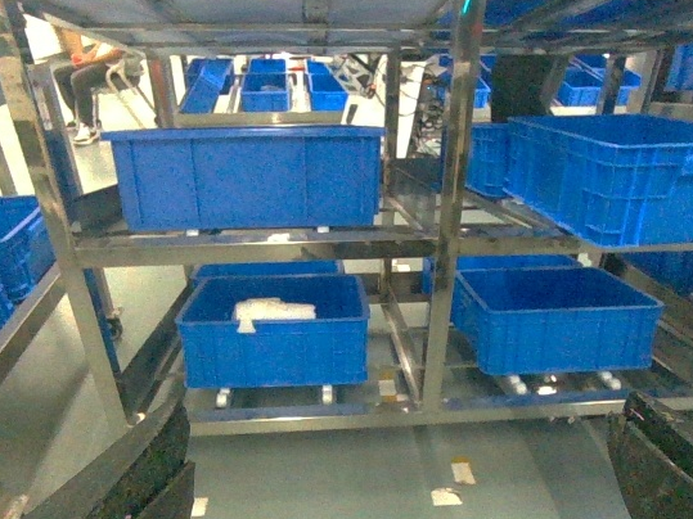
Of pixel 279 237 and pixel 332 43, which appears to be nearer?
pixel 279 237

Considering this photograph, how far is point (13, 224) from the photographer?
4.843 feet

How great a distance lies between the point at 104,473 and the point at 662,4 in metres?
1.06

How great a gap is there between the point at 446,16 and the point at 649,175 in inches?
16.90

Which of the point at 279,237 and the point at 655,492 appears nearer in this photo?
the point at 655,492

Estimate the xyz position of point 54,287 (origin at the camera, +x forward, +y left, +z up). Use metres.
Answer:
(1.383, 0.767, -0.074)

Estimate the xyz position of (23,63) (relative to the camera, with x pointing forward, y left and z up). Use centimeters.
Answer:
(78.2, 46.8, 28.5)

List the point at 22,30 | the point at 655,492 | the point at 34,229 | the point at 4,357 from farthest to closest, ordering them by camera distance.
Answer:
the point at 34,229 > the point at 4,357 > the point at 22,30 > the point at 655,492

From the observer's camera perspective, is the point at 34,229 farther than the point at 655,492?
Yes

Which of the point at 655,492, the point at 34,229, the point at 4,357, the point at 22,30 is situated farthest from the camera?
the point at 34,229

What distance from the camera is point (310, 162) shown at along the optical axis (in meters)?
0.92

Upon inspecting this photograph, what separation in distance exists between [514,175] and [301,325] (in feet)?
1.86

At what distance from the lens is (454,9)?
804mm

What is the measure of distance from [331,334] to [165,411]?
1.06 meters

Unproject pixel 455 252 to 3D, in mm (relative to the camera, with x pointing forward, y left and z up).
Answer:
(930, -196, 12)

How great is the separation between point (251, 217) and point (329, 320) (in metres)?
0.31

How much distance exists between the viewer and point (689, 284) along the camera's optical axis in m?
1.47

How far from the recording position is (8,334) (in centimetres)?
117.0

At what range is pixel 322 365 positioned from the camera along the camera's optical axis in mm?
1169

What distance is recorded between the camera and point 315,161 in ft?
3.02

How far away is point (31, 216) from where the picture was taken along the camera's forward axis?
4.523ft

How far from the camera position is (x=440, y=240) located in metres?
0.92

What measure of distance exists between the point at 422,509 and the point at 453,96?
0.92m
